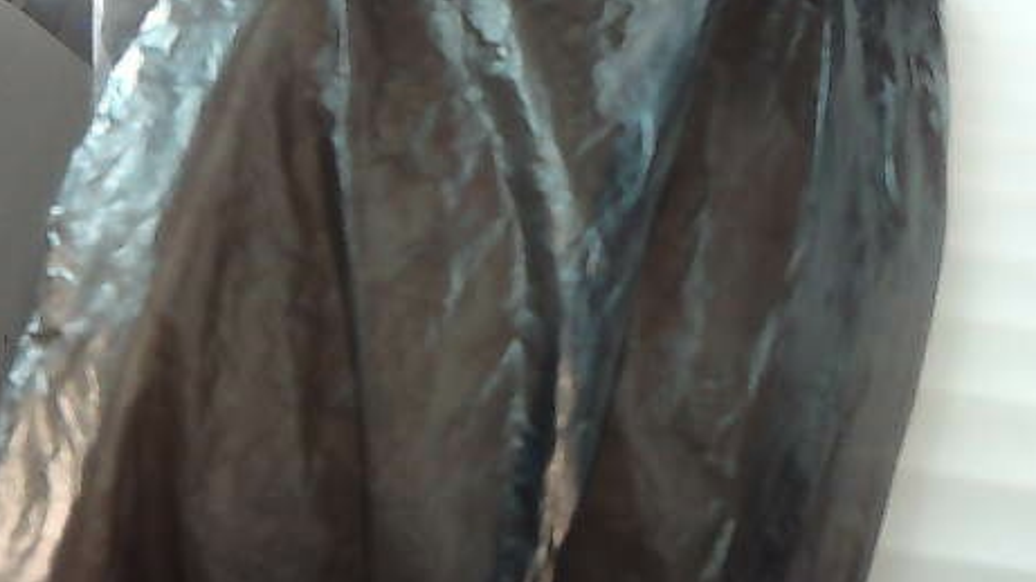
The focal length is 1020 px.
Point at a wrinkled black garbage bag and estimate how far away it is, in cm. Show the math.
Position in the image: (466, 369)
Edges: (47, 274), (908, 409)
Span in the image = sqrt((908 - 47)^2 + (409 - 274)^2) = 872 px
True span ≈ 9.2 cm
Depth = focal length * true span / span in the image = 1020 * 9.2 / 872 = 10.8 cm
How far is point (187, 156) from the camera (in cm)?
10.4
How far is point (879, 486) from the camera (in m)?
0.11
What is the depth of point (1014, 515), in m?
0.11
